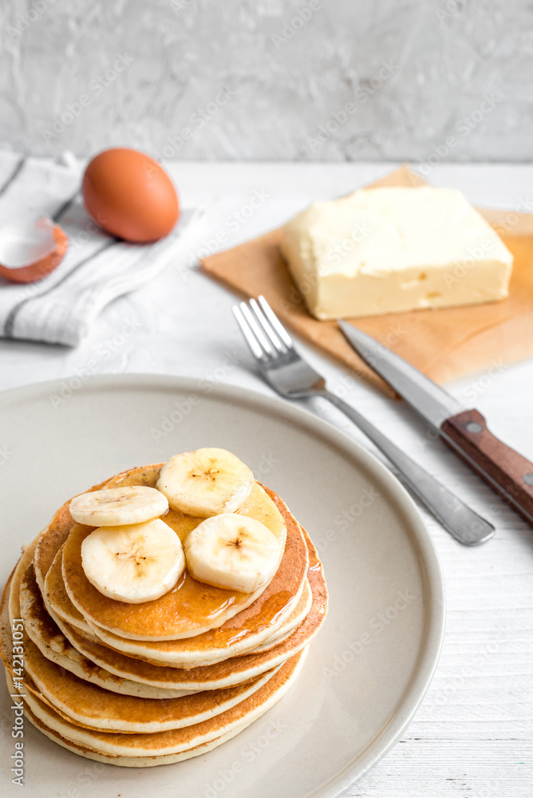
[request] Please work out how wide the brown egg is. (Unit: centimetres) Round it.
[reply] 4 cm.
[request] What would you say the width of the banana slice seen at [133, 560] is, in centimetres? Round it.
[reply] 3 cm.
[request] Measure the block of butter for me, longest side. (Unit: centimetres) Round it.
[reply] 12 cm.
